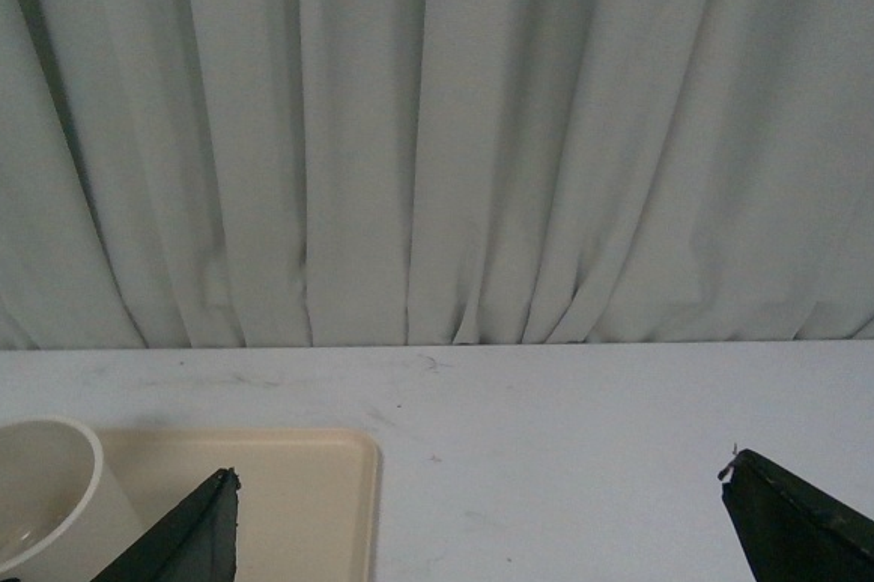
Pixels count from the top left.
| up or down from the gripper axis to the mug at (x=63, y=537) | down |
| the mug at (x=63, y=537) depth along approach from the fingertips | 5.1 in |
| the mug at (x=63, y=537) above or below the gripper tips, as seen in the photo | below |
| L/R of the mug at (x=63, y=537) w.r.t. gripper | left |
